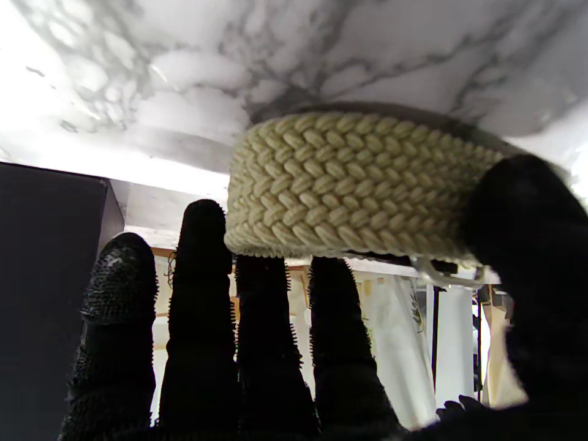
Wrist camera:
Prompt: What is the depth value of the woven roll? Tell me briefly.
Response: The woven roll appears at a camera distance of 0.076 m.

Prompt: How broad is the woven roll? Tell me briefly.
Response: A grasp on the woven roll requires a jaw opening of about 0.032 m.

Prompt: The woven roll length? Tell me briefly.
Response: Based on the photo, the length of the woven roll is estimated at 0.059 m.

